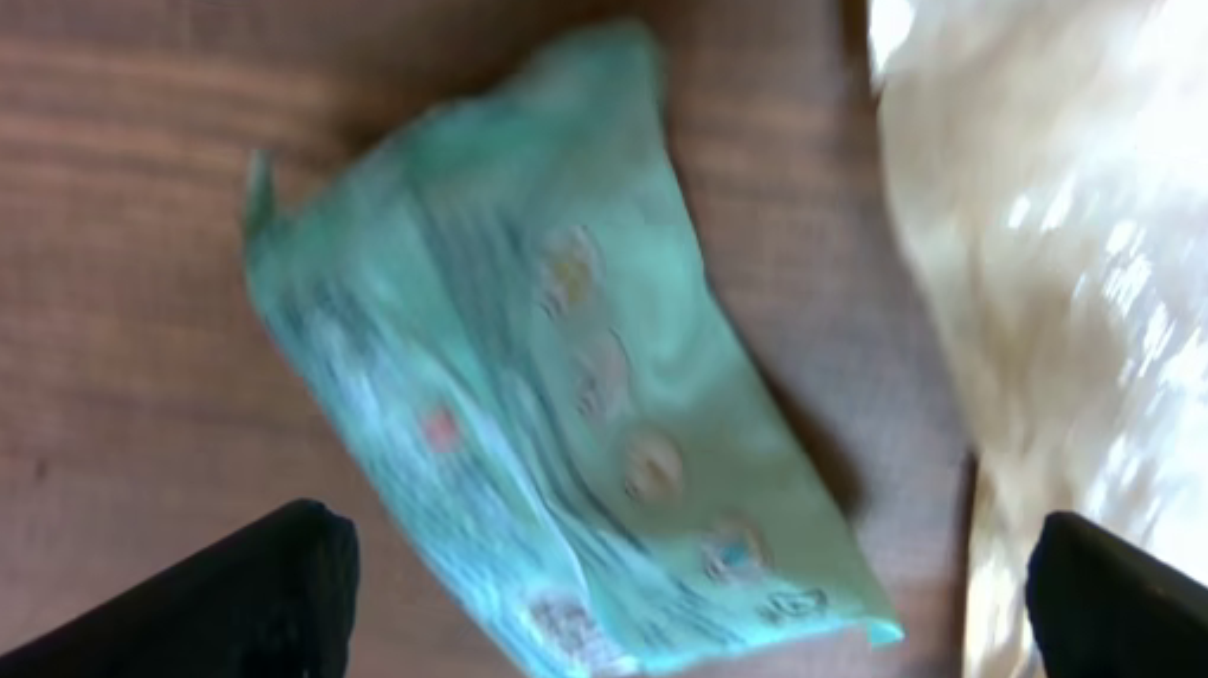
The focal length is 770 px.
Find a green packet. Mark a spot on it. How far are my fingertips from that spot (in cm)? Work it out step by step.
Where the fingertips would meet: at (677, 547), depth ≈ 9.5 cm
Green packet: at (489, 309), depth ≈ 11.3 cm
Ahead = object depth - fingertip depth = 11.3 - 9.5 = 1.8 cm
Right of the fingertips ≈ -2.8 cm
Down from the fingertips ≈ -2.9 cm
Total distance = sqrt(ahead^2 + right^2 + down^2) = sqrt(1.8^2 + (-2.8)^2 + (-2.9)^2) = 4.4 cm
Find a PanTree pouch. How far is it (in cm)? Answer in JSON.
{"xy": [1164, 145], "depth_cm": 9.8}
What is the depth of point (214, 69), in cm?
13.4
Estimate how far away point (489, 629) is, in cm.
15.0
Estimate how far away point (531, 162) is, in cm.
10.5
